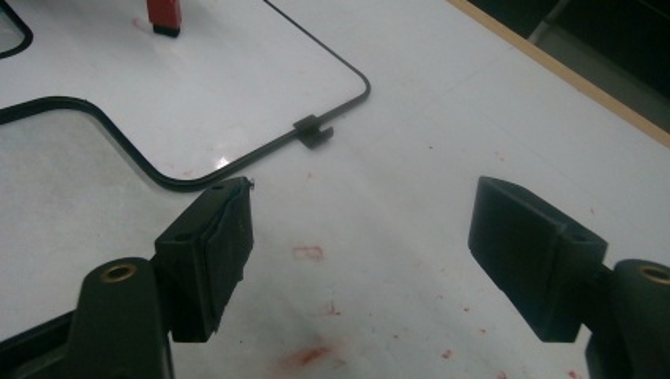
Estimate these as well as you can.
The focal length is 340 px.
depth of the small black clip at column 316, row 131	20.3 centimetres
the spot at pixel column 427, row 202 distance to camera	20.0 centimetres
real distance the spot at pixel column 357, row 332 to the small black clip at column 316, row 131	11.3 centimetres
d(the spot at pixel column 195, row 351, the spot at pixel column 392, row 133)	16.8 centimetres
sensor-to-spot at pixel column 508, row 171 distance	23.9 centimetres
the spot at pixel column 206, row 177 distance to camera	16.5 centimetres
